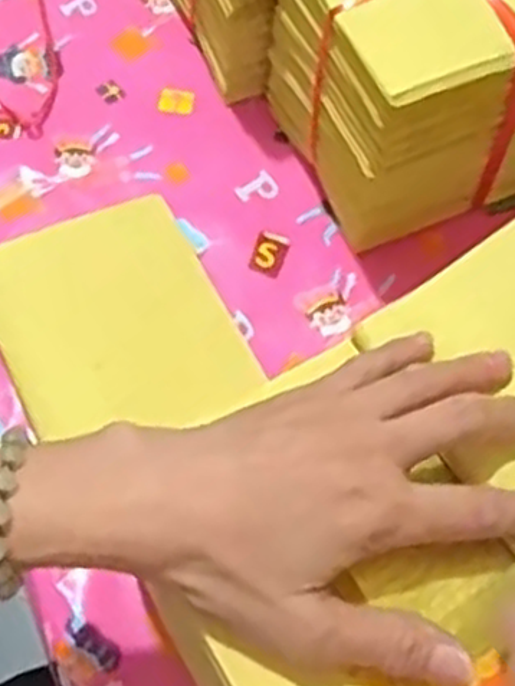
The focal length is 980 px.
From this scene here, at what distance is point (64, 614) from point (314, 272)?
0.22m

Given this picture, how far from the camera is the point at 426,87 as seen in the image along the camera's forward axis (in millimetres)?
424

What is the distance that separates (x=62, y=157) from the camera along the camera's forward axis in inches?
22.27

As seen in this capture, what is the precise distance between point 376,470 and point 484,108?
0.20 m

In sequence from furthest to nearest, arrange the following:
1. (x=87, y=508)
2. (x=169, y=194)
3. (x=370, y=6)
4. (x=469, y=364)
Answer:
1. (x=169, y=194)
2. (x=370, y=6)
3. (x=469, y=364)
4. (x=87, y=508)

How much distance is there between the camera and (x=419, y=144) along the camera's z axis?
1.518ft

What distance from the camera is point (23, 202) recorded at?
54.7cm

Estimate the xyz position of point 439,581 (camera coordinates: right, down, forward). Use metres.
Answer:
(0.068, 0.089, 0.381)

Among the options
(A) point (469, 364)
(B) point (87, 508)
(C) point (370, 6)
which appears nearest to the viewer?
(B) point (87, 508)

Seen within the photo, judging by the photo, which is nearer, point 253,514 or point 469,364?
point 253,514

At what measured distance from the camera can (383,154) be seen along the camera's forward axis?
0.46m

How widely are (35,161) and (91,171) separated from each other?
0.111ft

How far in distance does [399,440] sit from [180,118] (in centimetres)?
29.6

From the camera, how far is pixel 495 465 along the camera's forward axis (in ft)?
1.31

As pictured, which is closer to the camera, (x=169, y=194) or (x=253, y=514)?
(x=253, y=514)

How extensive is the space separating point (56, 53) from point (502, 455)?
0.37 metres

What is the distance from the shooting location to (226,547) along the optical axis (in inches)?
13.18

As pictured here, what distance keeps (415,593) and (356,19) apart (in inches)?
9.98

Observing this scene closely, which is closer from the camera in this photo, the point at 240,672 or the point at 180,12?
the point at 240,672

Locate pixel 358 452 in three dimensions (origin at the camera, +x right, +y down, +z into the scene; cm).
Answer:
(3.6, 3.8, 35.8)

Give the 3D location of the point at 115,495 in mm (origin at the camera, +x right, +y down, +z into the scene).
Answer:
(-47, 49, 331)

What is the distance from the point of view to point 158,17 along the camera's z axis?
2.006 feet

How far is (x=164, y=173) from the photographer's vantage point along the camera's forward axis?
568mm
